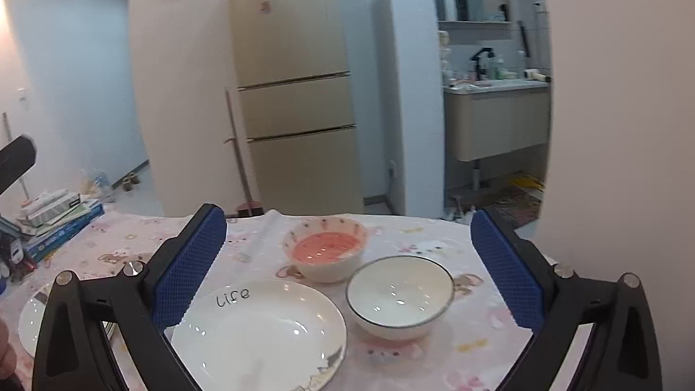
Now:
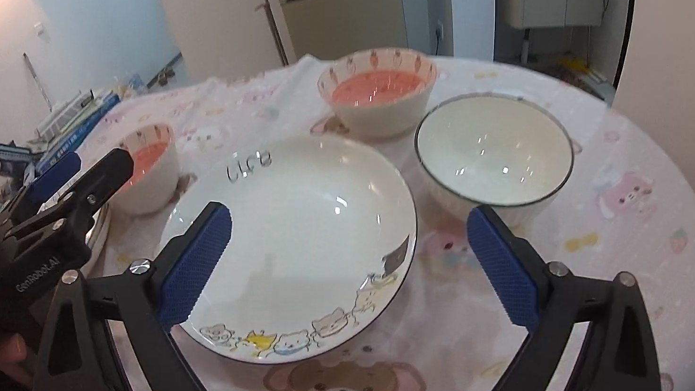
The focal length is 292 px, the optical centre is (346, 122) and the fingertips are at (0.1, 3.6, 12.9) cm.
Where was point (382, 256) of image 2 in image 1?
[326, 356]
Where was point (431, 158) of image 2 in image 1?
[356, 301]
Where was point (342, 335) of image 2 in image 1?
out of view
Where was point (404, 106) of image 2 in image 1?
[343, 264]
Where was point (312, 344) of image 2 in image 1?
out of view
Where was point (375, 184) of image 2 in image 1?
[321, 315]
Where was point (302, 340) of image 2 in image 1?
out of view
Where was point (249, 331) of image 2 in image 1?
out of view
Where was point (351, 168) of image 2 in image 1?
[305, 304]
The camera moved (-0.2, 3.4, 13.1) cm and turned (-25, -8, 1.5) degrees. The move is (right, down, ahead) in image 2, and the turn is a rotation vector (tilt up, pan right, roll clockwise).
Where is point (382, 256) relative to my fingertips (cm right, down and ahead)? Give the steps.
Match in image 1: (326, 356)
Lens distortion: too large to triangulate
Estimated depth ≈ 18.0 cm
Right of the camera ≈ 2.4 cm
Down from the camera ≈ 8.9 cm
Offset = (right, down, depth) - fingertips = (2.4, 8.9, 18.0) - (0.1, 3.6, 12.9) = (2.3, 5.3, 5.1) cm
Between the fingers? no
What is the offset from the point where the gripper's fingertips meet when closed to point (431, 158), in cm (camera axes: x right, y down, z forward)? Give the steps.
Match in image 1: (356, 301)
Lens distortion: noticeable, but triangulation still works here
Corrected for the turn = (356, 301) rotated by (25, 8, -1.5) degrees = (396, 156)
Disparity in x = 396 - 431 = -35 px
Pixels from centre = 396 - 346 = 50 px
Depth = (focal length * move right - pixels from centre * move ahead) / disparity = (292 * (-0.2) - 50 * 13.1) / (-35) = (-58.4 - 655) / (-35) = -713.4 / (-35) = 20.4 cm
Right of the camera ≈ 6.2 cm
Down from the camera ≈ 2.6 cm
Offset = (right, down, depth) - fingertips = (6.2, 2.6, 20.4) - (0.1, 3.6, 12.9) = (6.1, -1.0, 7.5) cm
Between the fingers? no
